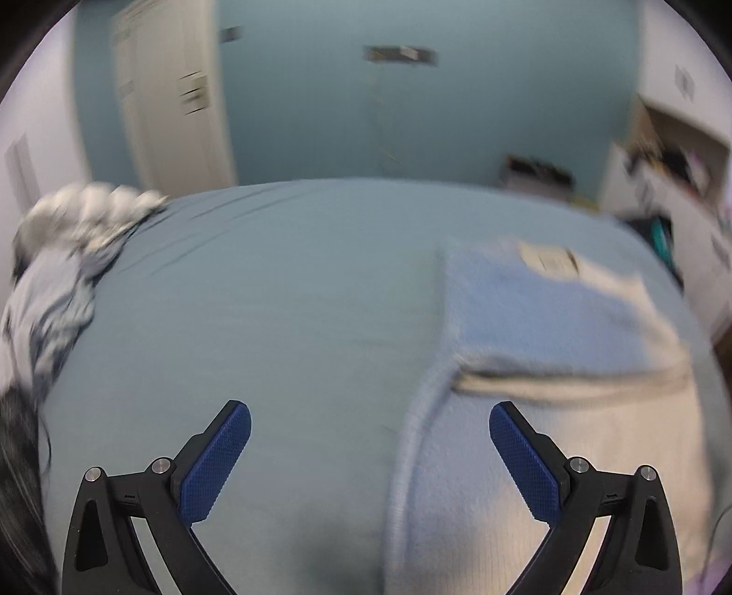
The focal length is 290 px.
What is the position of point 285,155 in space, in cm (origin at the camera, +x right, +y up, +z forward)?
(-46.9, 83.1, 146.8)

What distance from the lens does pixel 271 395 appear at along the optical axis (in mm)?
299

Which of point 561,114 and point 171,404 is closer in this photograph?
point 171,404

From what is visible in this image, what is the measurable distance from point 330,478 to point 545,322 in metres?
0.342

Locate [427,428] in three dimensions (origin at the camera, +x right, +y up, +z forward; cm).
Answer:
(6.3, -13.2, 26.4)

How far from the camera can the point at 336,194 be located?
2.217 ft

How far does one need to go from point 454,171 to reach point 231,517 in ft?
5.462

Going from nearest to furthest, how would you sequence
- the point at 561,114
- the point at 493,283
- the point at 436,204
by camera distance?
1. the point at 493,283
2. the point at 436,204
3. the point at 561,114

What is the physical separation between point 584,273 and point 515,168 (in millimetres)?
1136

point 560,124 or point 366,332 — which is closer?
point 366,332

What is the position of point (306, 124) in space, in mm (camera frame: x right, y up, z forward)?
(-324, 957, 1338)

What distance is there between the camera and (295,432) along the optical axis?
0.267 meters

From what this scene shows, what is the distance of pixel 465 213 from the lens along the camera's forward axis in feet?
1.943

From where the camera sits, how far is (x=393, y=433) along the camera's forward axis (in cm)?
26.5

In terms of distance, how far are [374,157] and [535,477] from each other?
5.280 ft

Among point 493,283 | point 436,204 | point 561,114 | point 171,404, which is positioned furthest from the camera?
point 561,114

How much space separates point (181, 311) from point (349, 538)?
0.407 meters

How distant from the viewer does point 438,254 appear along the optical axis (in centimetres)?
47.7

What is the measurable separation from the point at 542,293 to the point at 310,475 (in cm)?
41.0

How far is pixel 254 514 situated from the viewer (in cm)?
19.9

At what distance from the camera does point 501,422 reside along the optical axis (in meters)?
0.095

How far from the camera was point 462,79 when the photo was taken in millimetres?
1084

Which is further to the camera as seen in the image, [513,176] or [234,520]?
[513,176]
